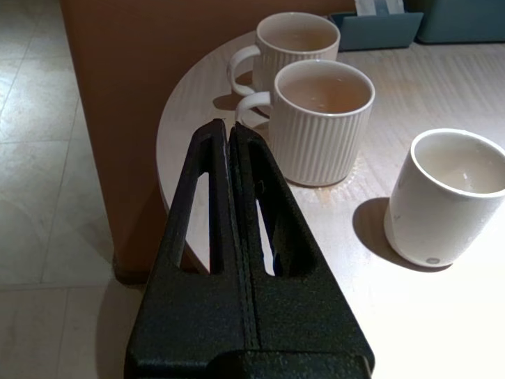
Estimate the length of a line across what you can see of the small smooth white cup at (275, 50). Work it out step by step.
True span ≈ 13.9 cm
Edge pixels: (227, 73), (333, 23)
Span in the image = √((333 - 227)² + (73 - 23)²) = 117 px
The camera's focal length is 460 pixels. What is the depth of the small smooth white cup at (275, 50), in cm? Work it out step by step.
Distance from the camera = focal length · true span / span in the image = 460 · 13.9 / 117 = 54.6 cm
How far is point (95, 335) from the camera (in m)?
1.146
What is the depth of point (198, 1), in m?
0.730
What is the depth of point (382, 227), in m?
0.424
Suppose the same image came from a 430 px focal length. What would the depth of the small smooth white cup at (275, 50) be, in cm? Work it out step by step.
Distance from the camera = focal length · true span / span in the image = 430 · 13.9 / 117 = 51.1 cm
